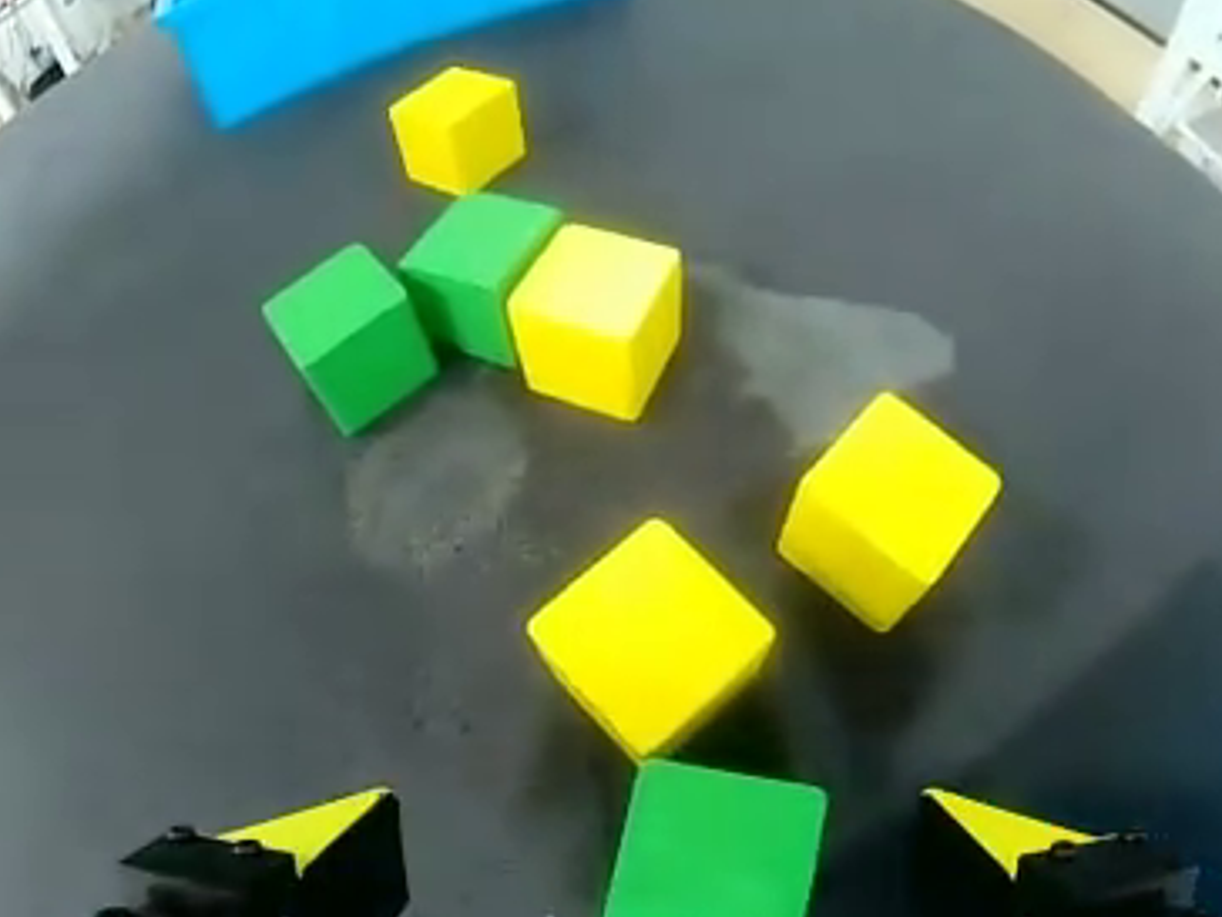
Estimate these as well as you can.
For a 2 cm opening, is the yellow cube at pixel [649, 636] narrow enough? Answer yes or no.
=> No.
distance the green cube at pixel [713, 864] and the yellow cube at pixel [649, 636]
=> Looks like 3.7 cm.
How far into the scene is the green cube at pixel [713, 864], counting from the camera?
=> It's about 9.6 cm away.
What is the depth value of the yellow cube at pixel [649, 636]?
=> It's about 11.2 cm away.
